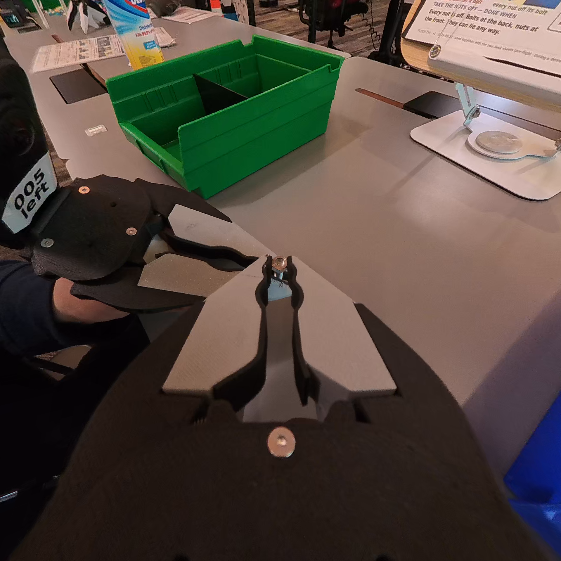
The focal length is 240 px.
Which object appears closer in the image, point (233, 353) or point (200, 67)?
point (233, 353)

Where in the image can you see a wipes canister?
(136, 32)

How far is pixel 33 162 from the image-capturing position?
0.113 meters

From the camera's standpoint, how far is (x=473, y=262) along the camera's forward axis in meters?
0.263

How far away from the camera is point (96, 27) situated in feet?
3.147

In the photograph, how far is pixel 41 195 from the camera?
0.431 ft

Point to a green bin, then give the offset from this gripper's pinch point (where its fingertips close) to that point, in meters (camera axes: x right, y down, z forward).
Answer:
(257, 136), offset (-0.031, -0.186, 0.176)

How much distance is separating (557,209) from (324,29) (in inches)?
114.01

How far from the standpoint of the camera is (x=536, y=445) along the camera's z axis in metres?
0.162

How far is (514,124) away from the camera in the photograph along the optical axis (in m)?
0.417

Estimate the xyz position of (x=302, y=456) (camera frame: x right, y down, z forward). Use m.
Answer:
(0.004, 0.036, 0.047)

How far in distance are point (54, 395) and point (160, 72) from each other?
1.545 ft

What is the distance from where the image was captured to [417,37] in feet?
1.006

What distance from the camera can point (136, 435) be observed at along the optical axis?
0.178 feet

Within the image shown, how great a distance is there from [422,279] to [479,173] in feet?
0.730

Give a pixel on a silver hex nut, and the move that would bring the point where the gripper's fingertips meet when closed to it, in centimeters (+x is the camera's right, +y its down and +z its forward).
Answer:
(278, 262), offset (-0.1, 0.3, -0.9)

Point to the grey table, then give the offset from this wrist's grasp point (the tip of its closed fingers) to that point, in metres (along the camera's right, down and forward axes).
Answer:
(394, 242), offset (0.138, -0.032, 0.132)

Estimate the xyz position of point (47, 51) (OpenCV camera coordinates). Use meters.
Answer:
(-0.797, -0.784, 0.806)

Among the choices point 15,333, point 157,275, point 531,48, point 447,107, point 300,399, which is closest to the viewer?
point 157,275

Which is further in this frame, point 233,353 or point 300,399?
point 300,399

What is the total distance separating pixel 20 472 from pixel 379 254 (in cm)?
37.5
